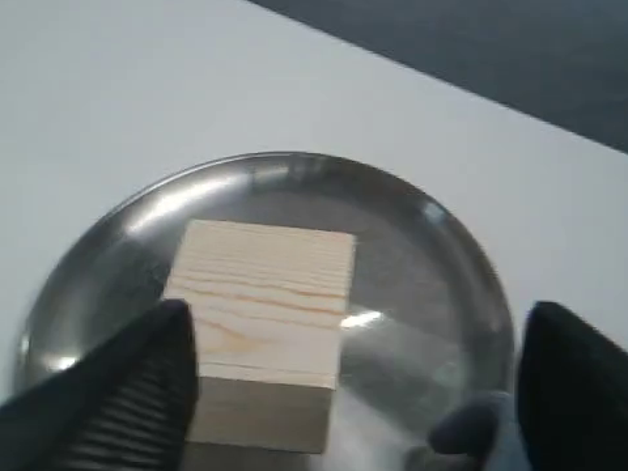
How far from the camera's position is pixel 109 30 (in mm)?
525

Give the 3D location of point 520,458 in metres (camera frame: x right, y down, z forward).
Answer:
(0.075, 0.081, 0.238)

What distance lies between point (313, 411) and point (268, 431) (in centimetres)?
4.3

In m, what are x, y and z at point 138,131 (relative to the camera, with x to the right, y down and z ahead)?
(-0.123, -0.073, 0.458)

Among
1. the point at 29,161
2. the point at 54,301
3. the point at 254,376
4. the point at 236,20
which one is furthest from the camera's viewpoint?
the point at 236,20

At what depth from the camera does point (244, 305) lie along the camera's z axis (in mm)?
285

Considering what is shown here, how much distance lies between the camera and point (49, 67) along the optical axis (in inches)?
19.50

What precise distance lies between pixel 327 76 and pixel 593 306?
0.258 m

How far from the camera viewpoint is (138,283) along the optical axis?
0.379 meters

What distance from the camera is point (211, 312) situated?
28.3cm

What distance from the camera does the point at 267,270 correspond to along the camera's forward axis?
0.294m

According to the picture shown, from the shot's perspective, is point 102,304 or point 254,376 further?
point 102,304

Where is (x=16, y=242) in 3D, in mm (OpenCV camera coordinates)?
(-176, 4, 398)

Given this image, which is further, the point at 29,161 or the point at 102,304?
the point at 29,161

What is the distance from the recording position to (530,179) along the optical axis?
43.8 cm

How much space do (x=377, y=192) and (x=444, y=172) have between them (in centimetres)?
5.8

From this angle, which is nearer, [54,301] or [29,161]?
[54,301]

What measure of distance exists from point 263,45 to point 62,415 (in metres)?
0.469

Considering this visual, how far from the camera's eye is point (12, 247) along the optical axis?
0.396 m

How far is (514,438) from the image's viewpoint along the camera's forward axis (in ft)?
0.796

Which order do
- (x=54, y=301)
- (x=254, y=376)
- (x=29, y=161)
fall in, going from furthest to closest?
(x=29, y=161)
(x=54, y=301)
(x=254, y=376)

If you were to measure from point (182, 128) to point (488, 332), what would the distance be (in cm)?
25.2

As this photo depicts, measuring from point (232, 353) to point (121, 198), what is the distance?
188mm
